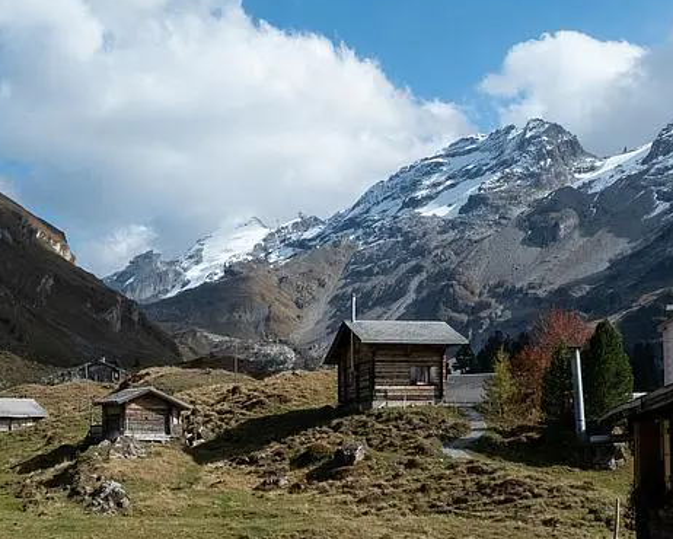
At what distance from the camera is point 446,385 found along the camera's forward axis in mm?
74187

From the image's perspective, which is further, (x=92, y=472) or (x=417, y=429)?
(x=417, y=429)

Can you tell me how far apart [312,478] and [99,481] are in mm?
11756

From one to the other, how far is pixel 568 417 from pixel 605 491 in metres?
14.3

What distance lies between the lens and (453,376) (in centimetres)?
7781

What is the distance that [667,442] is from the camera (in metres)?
23.9

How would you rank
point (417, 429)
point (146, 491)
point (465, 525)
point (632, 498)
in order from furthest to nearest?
point (417, 429) → point (146, 491) → point (465, 525) → point (632, 498)

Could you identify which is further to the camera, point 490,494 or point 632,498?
point 490,494

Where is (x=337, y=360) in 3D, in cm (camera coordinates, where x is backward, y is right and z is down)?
(-7716, 4, 743)

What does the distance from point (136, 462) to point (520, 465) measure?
2220 centimetres

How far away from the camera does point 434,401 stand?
6996 cm

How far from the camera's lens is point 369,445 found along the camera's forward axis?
193ft

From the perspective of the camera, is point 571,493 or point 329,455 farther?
point 329,455

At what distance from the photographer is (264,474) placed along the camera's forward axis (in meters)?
56.1

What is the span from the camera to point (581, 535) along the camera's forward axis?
1573 inches

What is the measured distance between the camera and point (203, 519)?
42.9m

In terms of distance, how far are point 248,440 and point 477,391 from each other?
19.0 meters

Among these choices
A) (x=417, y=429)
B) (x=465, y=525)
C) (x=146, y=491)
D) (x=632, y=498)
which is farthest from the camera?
(x=417, y=429)

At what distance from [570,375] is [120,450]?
29177mm

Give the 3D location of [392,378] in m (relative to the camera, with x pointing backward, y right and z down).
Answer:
(-69.35, 4.04, 7.94)

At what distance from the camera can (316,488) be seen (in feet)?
168

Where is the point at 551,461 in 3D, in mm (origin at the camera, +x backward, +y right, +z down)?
(-54563, 12224, 10978)

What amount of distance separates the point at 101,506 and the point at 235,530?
9.27m
